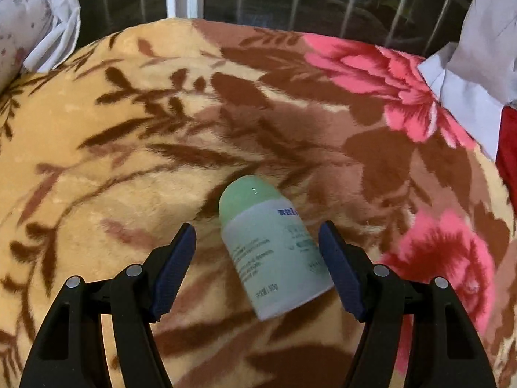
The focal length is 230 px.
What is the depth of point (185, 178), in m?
0.17
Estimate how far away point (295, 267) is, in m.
0.10
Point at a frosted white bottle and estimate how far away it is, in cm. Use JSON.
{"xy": [278, 263], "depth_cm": 9.7}
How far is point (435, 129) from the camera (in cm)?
23.0
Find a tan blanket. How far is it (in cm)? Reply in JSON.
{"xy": [117, 160], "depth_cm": 16.6}
